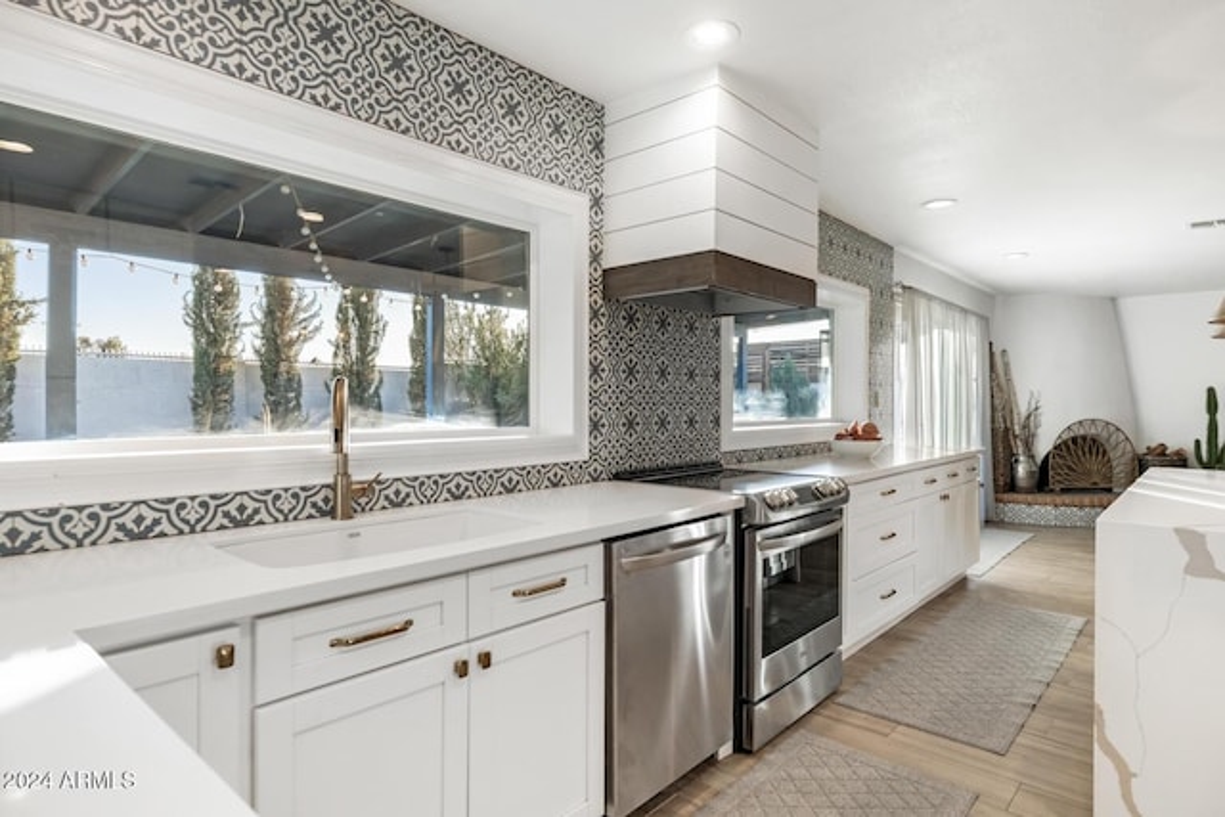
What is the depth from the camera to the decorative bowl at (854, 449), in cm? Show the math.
Opposite edges: (830, 447), (884, 447)
Real size parallel to the image plane ≈ 30.7 cm
Apparent size = 884 − 830 = 54 px
Focal length ≈ 680 px
Depth = focal length × real size ÷ apparent size = 680 × 30.7 ÷ 54 = 386.6 cm
